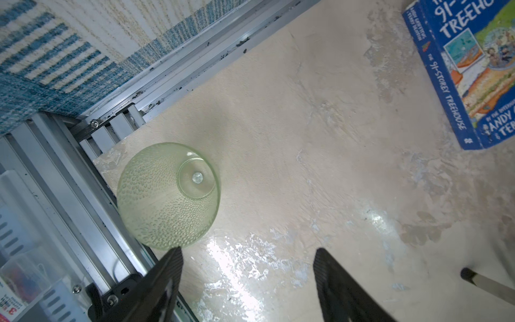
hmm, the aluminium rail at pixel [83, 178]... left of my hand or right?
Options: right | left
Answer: left
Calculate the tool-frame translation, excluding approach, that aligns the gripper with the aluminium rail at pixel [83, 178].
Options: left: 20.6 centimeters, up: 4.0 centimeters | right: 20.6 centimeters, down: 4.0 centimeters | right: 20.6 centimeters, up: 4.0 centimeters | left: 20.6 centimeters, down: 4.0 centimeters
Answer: left: 20.6 centimeters, down: 4.0 centimeters
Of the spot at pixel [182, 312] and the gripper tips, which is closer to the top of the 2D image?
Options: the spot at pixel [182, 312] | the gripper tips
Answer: the gripper tips
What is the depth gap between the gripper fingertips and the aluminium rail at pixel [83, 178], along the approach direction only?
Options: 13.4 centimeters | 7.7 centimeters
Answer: 13.4 centimeters
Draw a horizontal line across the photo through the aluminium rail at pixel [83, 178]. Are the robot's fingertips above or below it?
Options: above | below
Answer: below
